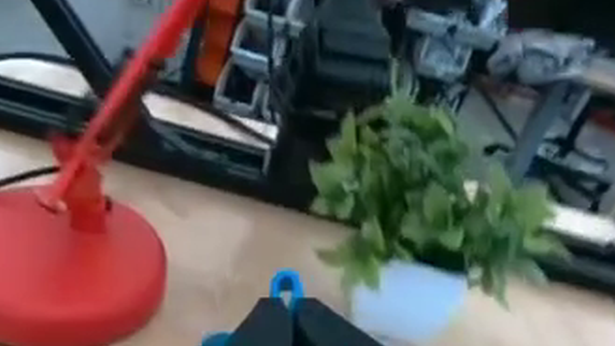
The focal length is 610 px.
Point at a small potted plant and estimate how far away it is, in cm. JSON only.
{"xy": [451, 234], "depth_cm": 33.8}
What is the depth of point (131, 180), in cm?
53.3
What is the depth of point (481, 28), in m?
1.965
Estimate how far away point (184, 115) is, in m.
0.665
